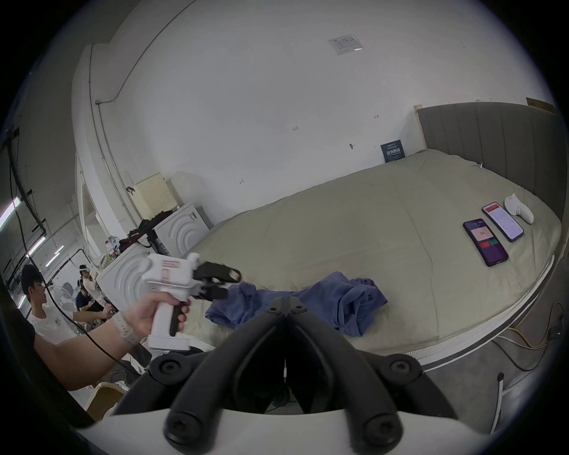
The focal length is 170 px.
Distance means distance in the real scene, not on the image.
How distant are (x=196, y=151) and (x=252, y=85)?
0.835 metres

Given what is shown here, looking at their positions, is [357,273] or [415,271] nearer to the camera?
[415,271]

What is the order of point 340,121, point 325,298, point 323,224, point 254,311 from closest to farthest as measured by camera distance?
point 325,298, point 254,311, point 323,224, point 340,121

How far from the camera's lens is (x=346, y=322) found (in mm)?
244

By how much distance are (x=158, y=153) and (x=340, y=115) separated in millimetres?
1978

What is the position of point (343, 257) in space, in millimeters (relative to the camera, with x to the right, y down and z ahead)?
(166, 84, 455)

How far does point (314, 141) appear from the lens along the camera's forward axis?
1157mm

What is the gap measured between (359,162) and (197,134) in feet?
4.863

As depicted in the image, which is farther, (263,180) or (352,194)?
(263,180)

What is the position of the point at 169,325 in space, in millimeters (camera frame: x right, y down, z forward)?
(-208, 176, 223)

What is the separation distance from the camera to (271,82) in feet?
3.200

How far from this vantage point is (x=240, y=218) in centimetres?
134.3

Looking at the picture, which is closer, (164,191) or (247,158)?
(247,158)

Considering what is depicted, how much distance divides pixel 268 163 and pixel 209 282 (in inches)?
47.36

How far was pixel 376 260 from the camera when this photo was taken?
38.3 centimetres

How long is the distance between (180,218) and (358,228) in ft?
4.987

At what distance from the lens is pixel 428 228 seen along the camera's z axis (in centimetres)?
35.9

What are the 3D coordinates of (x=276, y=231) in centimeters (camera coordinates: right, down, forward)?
(-3.8, 1.7, 80.9)

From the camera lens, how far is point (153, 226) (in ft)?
3.794

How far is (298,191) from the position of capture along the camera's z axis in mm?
1389

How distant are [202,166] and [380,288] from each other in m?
1.736

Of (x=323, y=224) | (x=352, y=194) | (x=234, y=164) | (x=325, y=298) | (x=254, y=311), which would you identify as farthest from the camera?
(x=234, y=164)

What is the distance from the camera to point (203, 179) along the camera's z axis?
156.0 centimetres
